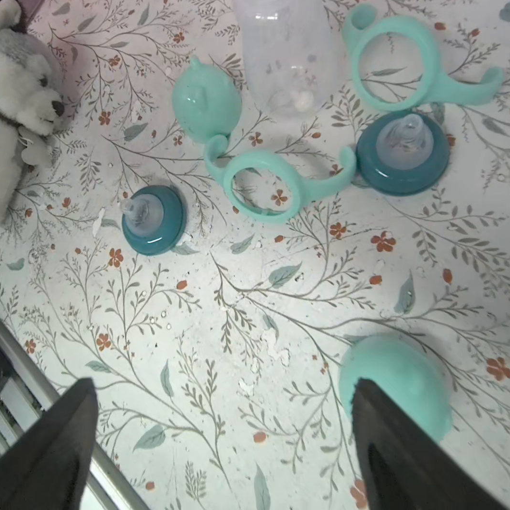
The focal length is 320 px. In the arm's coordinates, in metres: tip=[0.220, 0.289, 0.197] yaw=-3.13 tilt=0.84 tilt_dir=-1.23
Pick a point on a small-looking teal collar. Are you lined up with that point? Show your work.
Small-looking teal collar: at (155, 229)
Where the gripper would land if lowered vertically: (304, 357)
Offset right in the image ≈ -0.129 m
Offset up in the image ≈ 0.104 m
Image right, in the arm's axes = (cos(yaw), sin(yaw)) = (cos(-3.13), sin(-3.13)) = (-1.000, -0.012)
Image up, in the arm's axes = (-sin(yaw), cos(yaw)) = (0.012, -1.000)
Move = offset right * image right + offset up * image up = -0.129 * (-1.000, -0.012) + 0.104 * (0.012, -1.000) = (0.130, -0.102) m
New position = tip + move = (0.220, 0.289) + (0.130, -0.102) = (0.350, 0.187) m
Distance to move = sqrt(0.130^2 + (-0.102)^2) = 0.165 m
Lined up (within 0.02 m)? 0.165 >= 0.02, so no
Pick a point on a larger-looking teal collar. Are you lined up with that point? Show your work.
Larger-looking teal collar: at (401, 169)
Where the gripper would land if lowered vertically: (304, 357)
Offset right in the image ≈ 0.085 m
Offset up in the image ≈ 0.130 m
Image right, in the arm's axes = (cos(yaw), sin(yaw)) = (cos(-3.13), sin(-3.13)) = (-1.000, -0.012)
Image up, in the arm's axes = (-sin(yaw), cos(yaw)) = (0.012, -1.000)
Move = offset right * image right + offset up * image up = 0.085 * (-1.000, -0.012) + 0.130 * (0.012, -1.000) = (-0.083, -0.131) m
New position = tip + move = (0.220, 0.289) + (-0.083, -0.131) = (0.137, 0.158) m
Distance to move = sqrt((-0.083)^2 + (-0.131)^2) = 0.155 m
Lined up (within 0.02 m)? 0.155 >= 0.02, so no
